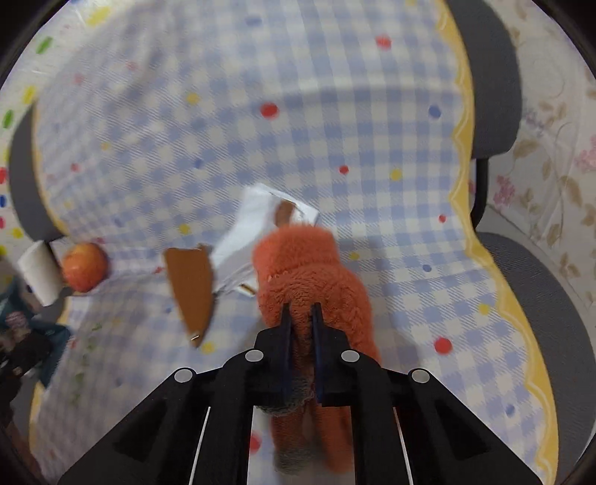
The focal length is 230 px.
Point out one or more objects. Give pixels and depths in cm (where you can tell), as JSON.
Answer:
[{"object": "brown scrap", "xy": [192, 291], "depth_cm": 18.7}, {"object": "orange glove", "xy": [317, 276]}]

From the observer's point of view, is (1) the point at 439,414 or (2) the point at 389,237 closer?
(1) the point at 439,414

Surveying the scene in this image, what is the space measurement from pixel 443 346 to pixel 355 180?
0.173 m

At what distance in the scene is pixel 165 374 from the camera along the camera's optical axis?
140 mm

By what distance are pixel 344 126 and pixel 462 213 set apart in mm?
172

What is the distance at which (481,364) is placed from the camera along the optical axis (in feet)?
0.384

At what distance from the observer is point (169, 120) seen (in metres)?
0.168

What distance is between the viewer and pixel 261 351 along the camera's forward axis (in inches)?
3.27

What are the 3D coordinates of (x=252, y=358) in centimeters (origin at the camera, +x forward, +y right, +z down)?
(7.5, -1.7, 3.7)

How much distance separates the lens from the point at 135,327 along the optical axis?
17.2 cm

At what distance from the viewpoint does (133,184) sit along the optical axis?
7.63 inches

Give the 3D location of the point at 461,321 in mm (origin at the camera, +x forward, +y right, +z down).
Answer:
(149, 132, 55)

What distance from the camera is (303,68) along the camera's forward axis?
151mm

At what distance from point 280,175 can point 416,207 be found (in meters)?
0.150

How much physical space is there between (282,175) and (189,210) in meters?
0.111

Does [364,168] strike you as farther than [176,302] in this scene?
Yes

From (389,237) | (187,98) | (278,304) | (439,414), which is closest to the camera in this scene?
(439,414)

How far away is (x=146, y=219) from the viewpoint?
0.224 metres
